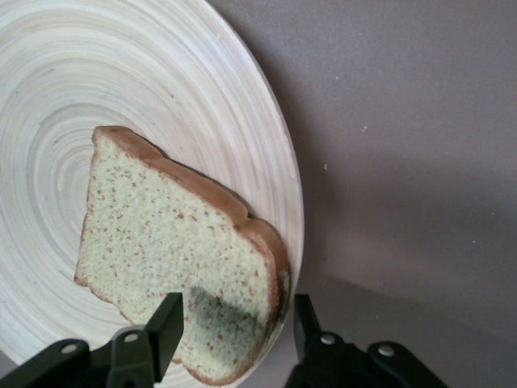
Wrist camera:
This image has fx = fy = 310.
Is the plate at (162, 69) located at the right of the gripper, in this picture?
No
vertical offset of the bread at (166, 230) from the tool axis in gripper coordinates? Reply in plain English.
Go 4.0 cm up.
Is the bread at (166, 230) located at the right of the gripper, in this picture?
No
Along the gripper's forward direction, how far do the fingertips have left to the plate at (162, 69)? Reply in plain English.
Around 1.3 cm to go.
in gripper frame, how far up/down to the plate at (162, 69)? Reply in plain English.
Go 12.5 cm up.
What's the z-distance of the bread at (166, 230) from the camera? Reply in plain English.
Around 16.6 cm.
